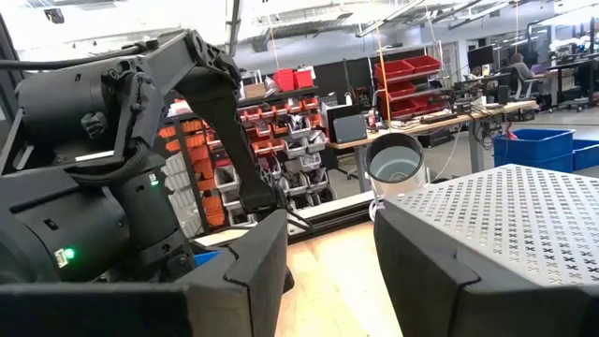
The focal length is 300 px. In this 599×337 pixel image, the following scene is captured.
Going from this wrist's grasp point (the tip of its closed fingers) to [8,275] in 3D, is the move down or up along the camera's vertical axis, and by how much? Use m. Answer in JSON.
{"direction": "down", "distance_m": 0.023}

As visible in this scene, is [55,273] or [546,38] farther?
[546,38]

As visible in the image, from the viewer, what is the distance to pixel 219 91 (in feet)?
1.41

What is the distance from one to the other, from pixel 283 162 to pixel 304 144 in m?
0.23

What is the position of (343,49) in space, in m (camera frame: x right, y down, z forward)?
(0.699, -1.950, 4.882)

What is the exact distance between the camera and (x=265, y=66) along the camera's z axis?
188.47 inches

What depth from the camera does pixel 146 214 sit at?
0.657 feet

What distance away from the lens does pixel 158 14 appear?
3.68m

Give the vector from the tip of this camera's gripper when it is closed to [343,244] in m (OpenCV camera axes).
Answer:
(0.076, 0.132, 0.499)

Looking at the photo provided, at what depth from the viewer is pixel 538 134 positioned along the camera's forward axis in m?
2.81

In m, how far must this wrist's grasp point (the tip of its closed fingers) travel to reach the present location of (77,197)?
0.13

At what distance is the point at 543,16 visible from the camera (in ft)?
15.53

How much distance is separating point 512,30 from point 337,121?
178.69 inches

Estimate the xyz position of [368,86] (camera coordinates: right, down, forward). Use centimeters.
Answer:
(106.6, -131.2, 477.3)

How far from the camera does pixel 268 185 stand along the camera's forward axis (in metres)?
0.58

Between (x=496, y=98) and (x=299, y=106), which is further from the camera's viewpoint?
(x=496, y=98)

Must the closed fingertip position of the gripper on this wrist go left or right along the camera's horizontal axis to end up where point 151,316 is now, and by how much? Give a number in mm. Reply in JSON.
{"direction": "left", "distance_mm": 28}

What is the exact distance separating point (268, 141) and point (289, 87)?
0.43m

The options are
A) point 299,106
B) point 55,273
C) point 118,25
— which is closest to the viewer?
point 55,273

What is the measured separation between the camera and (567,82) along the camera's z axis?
4729 millimetres

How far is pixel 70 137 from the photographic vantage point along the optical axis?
0.18 m

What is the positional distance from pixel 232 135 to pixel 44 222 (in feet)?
1.21

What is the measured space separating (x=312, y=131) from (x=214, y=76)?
185.7 cm

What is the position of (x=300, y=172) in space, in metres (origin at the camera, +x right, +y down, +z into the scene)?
(0.001, 0.023, 2.327)

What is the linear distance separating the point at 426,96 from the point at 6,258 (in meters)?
3.98

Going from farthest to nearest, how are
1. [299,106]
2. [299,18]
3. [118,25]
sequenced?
[299,18]
[118,25]
[299,106]
